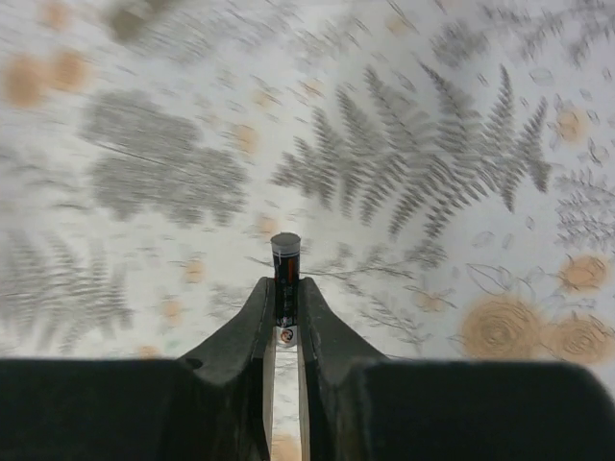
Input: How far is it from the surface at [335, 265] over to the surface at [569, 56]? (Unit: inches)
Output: Estimated: 6.7 in.
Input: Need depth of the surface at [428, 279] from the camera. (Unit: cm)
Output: Depth: 25.1 cm.
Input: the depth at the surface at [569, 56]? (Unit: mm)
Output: 223 mm.
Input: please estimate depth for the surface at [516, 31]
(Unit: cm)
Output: Approximately 22.7 cm.
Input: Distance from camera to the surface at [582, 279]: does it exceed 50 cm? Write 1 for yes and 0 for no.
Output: 0
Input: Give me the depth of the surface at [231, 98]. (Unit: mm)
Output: About 263 mm.
